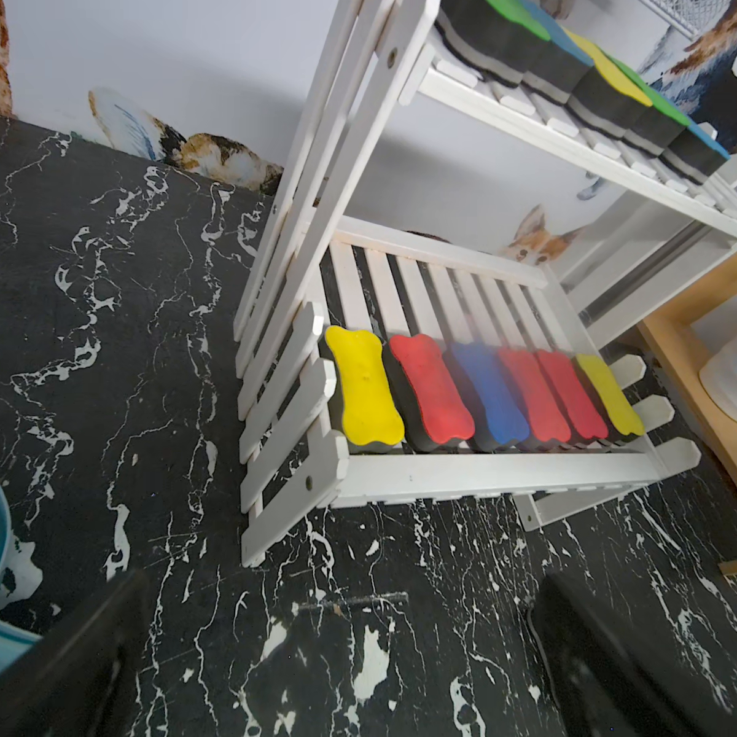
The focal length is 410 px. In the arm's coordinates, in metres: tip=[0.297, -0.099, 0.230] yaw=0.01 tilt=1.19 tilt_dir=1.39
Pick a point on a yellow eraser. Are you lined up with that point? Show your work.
Yellow eraser: pixel (373, 423)
Spot straight below the gripper: (194, 668)
Error right in the image ≈ 0.049 m
Error up in the image ≈ 0.092 m
Image right, in the arm's axes = (cos(yaw), sin(yaw)) = (cos(0.01), sin(0.01)) = (1.000, 0.010)
Image up, in the arm's axes = (-sin(yaw), cos(yaw)) = (-0.010, 1.000)
Move = error right × image right + error up × image up = 0.049 × (1.000, 0.010) + 0.092 × (-0.010, 1.000) = (0.048, 0.092) m
New position = tip + move = (0.297, -0.099) + (0.048, 0.092) = (0.345, -0.007) m
Length of the move = √(0.048² + 0.092²) = 0.104 m
Lined up (within 0.02 m)? 0.104 ≥ 0.02, so no
